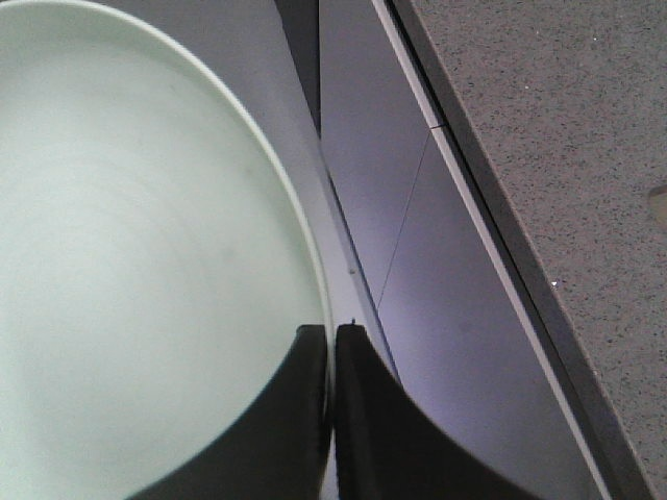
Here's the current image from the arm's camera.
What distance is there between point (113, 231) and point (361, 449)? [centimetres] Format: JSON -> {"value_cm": 11.1}
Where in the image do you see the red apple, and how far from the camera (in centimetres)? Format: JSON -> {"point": null, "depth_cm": null}
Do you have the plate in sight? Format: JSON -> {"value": true}
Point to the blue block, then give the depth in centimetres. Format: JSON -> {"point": null, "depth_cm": null}
